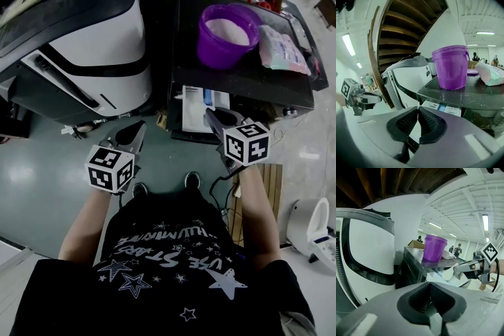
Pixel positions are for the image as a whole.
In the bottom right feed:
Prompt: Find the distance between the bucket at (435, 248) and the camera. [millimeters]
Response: 356 millimeters.

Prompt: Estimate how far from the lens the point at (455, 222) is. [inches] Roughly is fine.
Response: 112 inches.

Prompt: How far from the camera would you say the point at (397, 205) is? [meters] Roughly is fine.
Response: 1.19 meters.

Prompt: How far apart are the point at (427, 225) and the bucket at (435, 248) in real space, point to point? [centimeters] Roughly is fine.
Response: 468 centimeters.

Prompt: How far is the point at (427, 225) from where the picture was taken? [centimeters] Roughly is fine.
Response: 445 centimeters.

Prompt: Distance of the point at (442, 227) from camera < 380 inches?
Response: Yes.

